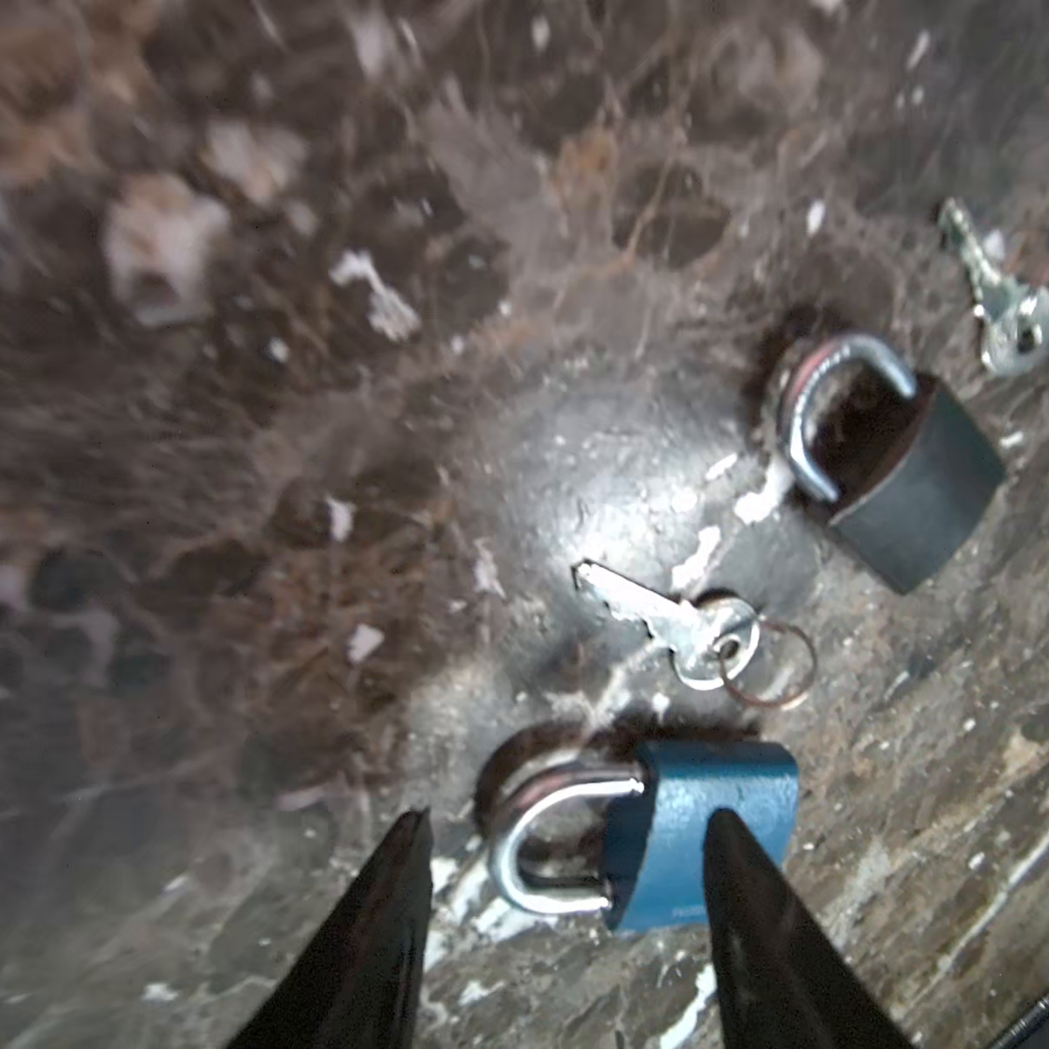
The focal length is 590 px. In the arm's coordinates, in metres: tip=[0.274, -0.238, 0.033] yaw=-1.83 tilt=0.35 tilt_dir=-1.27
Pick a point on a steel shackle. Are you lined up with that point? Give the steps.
Steel shackle: pixel (851, 347)
Where the gripper would land: (524, 758)
Error right in the picture ≈ 0.055 m
Error up in the picture ≈ 0.072 m
Picture right, in the arm's axes = (cos(yaw), sin(yaw)) = (cos(-1.83), sin(-1.83)) = (-0.256, -0.967)
Picture up, in the arm's axes = (-sin(yaw), cos(yaw)) = (0.967, -0.256)
Move = error right * picture right + error up * picture up = 0.055 * (-0.256, -0.967) + 0.072 * (0.967, -0.256) = (0.056, -0.072) m
New position = tip + move = (0.274, -0.238) + (0.056, -0.072) = (0.330, -0.310) m
Length of the move = sqrt(0.056^2 + (-0.072)^2) = 0.091 m
Lined up (within 0.02 m)? 0.091 >= 0.02, so no
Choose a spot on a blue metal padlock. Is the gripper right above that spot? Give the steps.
Blue metal padlock: pixel (687, 781)
Where the gripper would land: (524, 758)
Error right in the picture ≈ 0.030 m
Error up in the picture ≈ -0.004 m
Picture right, in the arm's axes = (cos(yaw), sin(yaw)) = (cos(-1.83), sin(-1.83)) = (-0.256, -0.967)
Picture up, in the arm's axes = (-sin(yaw), cos(yaw)) = (0.967, -0.256)
Move = error right * picture right + error up * picture up = 0.030 * (-0.256, -0.967) + (-0.004) * (0.967, -0.256) = (-0.012, -0.028) m
New position = tip + move = (0.274, -0.238) + (-0.012, -0.028) = (0.262, -0.266) m
Length of the move = sqrt((-0.012)^2 + (-0.028)^2) = 0.030 m
Lined up (within 0.02 m)? 0.030 >= 0.02, so no
